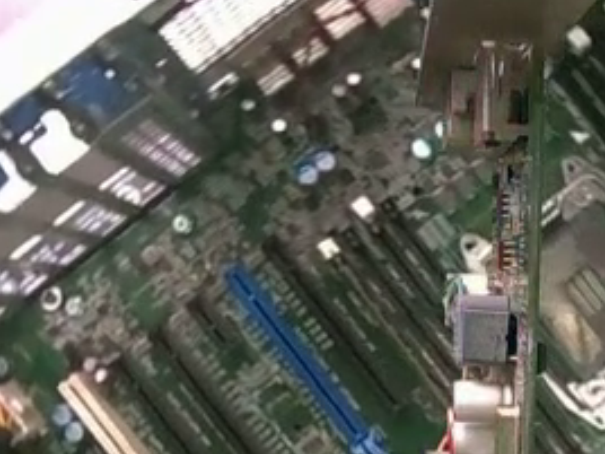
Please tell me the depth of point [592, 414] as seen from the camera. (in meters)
0.364 m.
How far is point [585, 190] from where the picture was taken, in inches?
14.7 in.
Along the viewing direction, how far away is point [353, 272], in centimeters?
38.0 cm.
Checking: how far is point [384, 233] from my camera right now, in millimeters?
382 mm.
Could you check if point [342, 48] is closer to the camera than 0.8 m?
Yes.
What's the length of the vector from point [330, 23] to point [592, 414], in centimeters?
19.5 cm.
